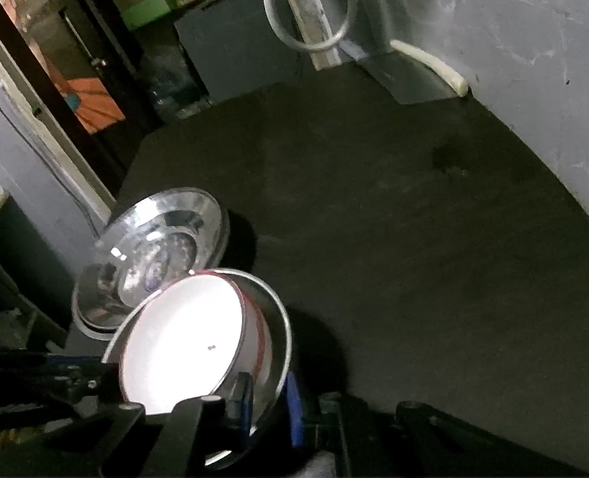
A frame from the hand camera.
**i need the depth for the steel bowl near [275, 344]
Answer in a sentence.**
It's about 16.4 cm away.

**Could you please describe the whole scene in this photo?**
A dark surface runs alongside a grey wall, with shiny metal dishware and a white bowl grouped on the left. Part of a black gripper shows along the bottom edge. At the far end are a flat item with a pale handle and part of a pale ring, with a cluttered area beyond.

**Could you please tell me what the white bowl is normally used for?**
Holding or serving food

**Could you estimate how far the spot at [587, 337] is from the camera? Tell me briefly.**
Roughly 16.8 cm from the viewpoint.

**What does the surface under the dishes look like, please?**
A dark, nearly black, flat surface

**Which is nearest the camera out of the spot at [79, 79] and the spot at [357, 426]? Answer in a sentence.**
The spot at [357, 426] is the nearer one.

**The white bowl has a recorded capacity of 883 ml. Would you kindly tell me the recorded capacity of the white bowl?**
883 ml

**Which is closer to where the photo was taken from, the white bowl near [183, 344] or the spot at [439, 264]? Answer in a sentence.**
That would be the white bowl near [183, 344].

